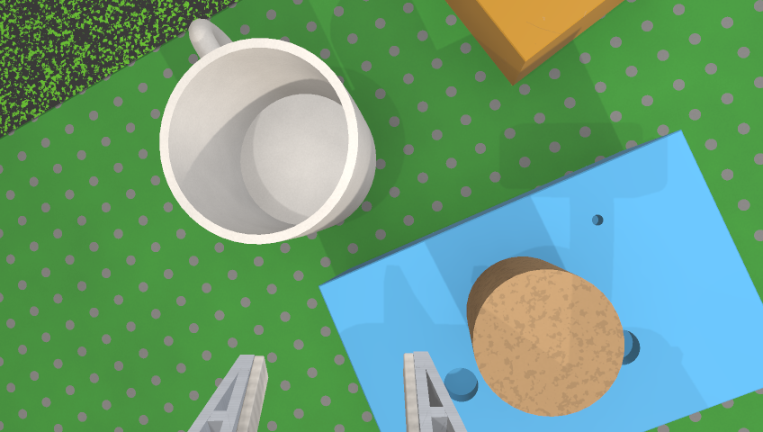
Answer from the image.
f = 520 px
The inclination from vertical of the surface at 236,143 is 3°.
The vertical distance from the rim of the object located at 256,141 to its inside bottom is 0.069 m.
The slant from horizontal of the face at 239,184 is 86°.
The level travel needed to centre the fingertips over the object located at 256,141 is 0.079 m.
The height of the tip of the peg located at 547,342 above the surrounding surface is 0.049 m.
